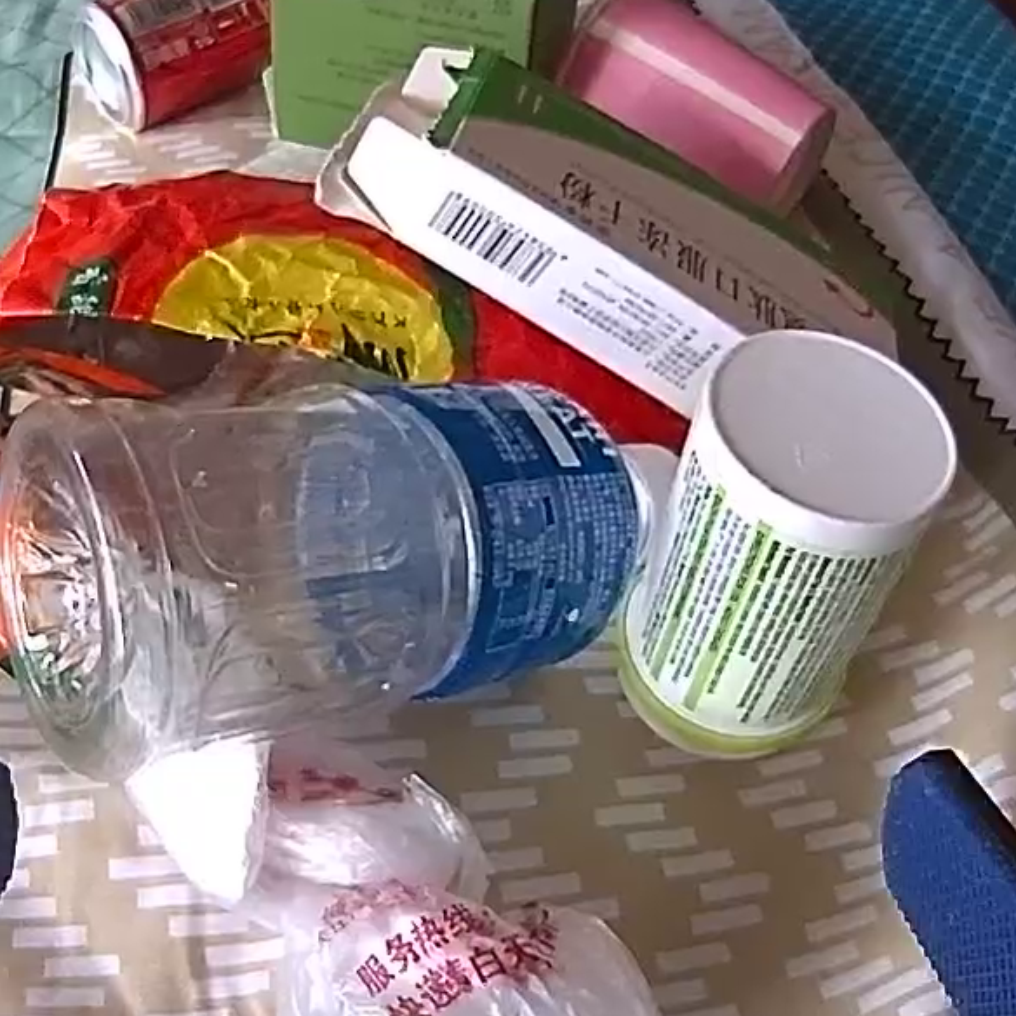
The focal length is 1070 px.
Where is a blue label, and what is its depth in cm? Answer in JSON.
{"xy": [552, 493], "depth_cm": 20.4}
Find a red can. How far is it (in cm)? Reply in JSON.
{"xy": [174, 37], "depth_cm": 37.5}
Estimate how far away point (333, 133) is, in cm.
37.8
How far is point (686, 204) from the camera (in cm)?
27.6
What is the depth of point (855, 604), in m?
0.189
